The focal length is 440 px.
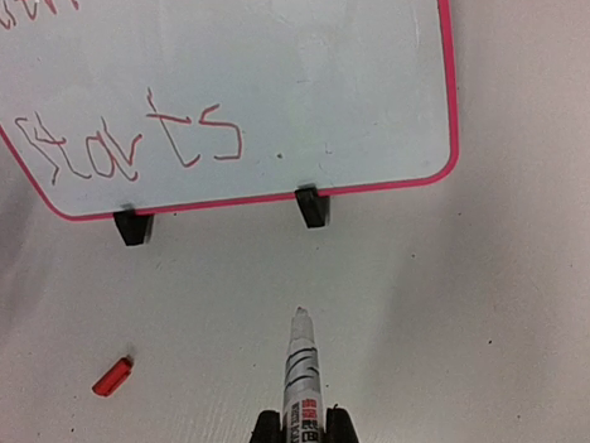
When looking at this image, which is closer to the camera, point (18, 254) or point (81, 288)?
point (81, 288)

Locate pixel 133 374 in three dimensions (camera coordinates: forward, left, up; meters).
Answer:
(0.322, 0.131, -0.124)

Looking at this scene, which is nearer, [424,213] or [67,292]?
[424,213]

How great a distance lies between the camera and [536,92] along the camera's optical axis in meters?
0.303

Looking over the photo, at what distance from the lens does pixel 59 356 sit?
1.139ft

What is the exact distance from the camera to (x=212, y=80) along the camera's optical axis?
0.810 feet

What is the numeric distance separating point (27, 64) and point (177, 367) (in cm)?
24.8

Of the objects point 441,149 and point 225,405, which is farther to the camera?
point 225,405

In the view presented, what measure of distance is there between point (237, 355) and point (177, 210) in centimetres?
12.2

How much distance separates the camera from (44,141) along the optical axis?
303 millimetres

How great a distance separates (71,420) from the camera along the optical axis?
12.70 inches

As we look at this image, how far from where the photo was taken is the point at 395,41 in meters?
0.213

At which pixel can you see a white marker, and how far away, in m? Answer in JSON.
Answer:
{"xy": [303, 364], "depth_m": 0.119}

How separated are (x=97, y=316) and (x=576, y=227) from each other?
38.9 centimetres

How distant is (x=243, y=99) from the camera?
0.253m

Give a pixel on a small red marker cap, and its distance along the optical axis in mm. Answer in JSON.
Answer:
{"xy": [112, 376], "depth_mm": 317}

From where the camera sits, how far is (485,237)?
0.921 ft

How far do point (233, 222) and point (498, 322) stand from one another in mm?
210

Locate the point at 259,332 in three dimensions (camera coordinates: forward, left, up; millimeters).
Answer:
(305, 26, -80)

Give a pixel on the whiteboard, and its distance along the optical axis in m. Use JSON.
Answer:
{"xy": [328, 54], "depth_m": 0.225}
